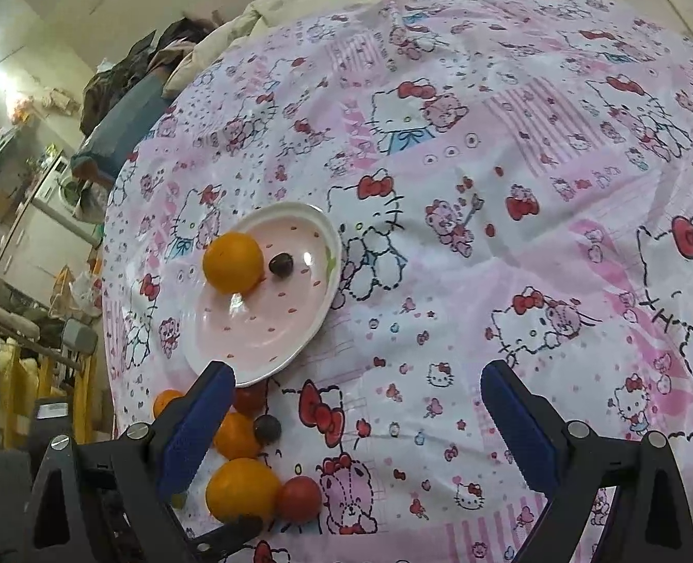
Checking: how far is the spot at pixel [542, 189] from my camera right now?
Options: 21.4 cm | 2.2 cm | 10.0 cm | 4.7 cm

21.4 cm

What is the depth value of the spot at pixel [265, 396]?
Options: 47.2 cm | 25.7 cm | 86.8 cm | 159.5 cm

25.7 cm

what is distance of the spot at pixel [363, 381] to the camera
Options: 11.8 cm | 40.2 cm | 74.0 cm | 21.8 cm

21.8 cm

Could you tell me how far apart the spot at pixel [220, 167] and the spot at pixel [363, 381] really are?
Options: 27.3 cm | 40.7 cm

40.7 cm

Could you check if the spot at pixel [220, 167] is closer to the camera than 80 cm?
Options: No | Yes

Yes

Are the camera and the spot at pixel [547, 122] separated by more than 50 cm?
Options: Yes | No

No

